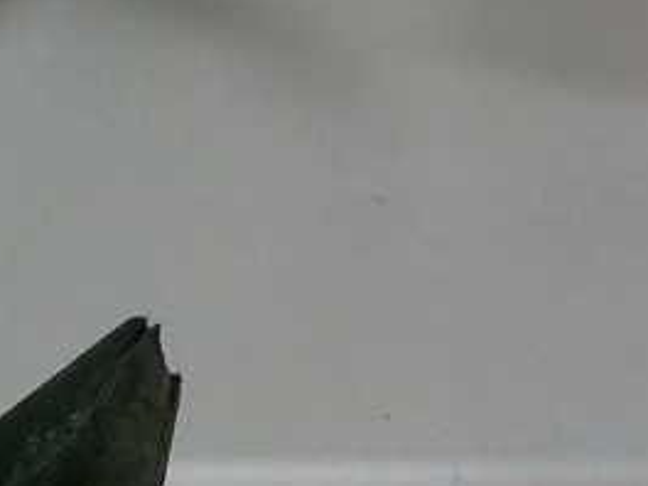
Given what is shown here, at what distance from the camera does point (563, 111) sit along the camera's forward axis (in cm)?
41.1

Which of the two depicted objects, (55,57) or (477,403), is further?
(55,57)

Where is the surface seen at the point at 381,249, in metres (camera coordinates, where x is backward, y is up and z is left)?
(-0.345, -0.002, -0.021)

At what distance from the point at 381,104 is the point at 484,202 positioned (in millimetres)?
85

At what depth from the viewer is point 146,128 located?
418 mm

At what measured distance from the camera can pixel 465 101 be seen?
0.42m

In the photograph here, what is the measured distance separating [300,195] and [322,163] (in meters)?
0.02

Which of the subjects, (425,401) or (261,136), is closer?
(425,401)

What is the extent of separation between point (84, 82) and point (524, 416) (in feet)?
0.88

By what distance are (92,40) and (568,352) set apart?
0.29 m

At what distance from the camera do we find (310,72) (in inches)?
17.75

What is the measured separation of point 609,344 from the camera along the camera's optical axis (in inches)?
11.78

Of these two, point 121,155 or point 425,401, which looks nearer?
point 425,401

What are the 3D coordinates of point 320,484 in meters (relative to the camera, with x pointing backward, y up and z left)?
(-0.274, -0.065, 0.000)

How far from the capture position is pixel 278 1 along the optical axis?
515 millimetres

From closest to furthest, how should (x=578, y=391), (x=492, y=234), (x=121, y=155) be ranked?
(x=578, y=391), (x=492, y=234), (x=121, y=155)

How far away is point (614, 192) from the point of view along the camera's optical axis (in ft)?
1.19

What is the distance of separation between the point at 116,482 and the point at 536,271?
25.4cm

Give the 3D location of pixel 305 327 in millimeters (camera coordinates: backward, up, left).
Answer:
(-316, -26, 5)

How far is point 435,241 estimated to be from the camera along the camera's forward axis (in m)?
0.34

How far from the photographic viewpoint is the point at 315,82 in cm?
44.4

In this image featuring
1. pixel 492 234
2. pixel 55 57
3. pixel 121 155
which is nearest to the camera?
pixel 492 234
